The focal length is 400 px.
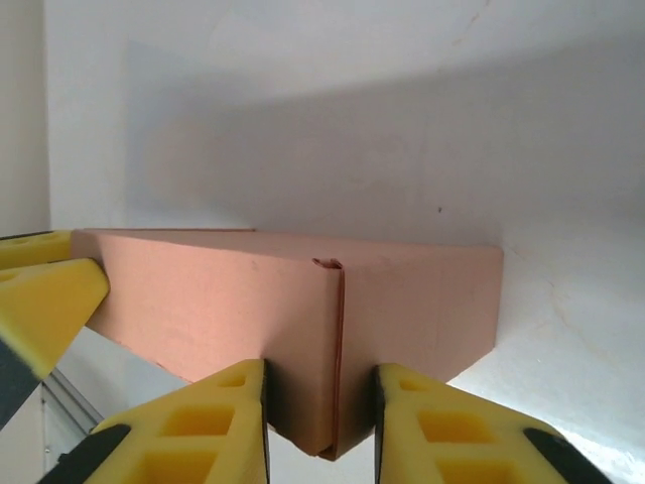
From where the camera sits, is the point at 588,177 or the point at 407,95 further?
the point at 407,95

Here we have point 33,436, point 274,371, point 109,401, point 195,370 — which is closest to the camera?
point 274,371

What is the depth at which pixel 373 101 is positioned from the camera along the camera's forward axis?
0.184m

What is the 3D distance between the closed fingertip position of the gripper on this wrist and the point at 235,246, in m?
0.046

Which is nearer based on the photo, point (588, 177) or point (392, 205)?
point (588, 177)

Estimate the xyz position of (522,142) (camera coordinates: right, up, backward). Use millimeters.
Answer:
(74, 36, -143)

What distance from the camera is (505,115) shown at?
5.77 inches

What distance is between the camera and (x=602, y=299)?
13.0 cm

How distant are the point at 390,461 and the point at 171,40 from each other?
0.323 meters

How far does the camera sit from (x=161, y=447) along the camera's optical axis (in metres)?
0.058

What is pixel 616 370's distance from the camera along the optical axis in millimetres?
129

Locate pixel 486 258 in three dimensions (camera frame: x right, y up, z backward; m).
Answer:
(0.057, -0.006, -0.137)

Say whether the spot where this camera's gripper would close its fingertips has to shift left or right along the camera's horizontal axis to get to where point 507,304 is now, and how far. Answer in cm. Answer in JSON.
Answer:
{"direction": "right", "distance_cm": 7.0}

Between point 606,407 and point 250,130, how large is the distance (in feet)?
0.712

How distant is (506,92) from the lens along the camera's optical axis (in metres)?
0.146

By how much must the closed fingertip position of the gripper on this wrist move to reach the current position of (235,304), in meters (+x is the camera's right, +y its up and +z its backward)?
(-0.023, 0.018, -0.006)

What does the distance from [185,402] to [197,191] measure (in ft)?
0.765

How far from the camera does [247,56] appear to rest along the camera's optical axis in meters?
0.240

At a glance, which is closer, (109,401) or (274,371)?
(274,371)

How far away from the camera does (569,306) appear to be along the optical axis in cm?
13.6

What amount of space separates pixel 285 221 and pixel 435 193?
0.302 ft

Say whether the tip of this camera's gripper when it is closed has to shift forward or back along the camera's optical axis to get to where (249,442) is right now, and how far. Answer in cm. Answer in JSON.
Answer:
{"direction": "back", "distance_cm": 3.3}

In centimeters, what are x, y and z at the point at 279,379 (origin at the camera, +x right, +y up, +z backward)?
(-0.9, -3.1, -8.9)

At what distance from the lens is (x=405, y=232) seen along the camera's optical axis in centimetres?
17.7

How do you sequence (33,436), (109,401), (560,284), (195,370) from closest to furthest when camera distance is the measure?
(195,370), (560,284), (109,401), (33,436)

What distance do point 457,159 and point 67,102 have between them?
18.77 inches

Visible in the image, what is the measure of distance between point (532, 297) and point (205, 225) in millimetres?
214
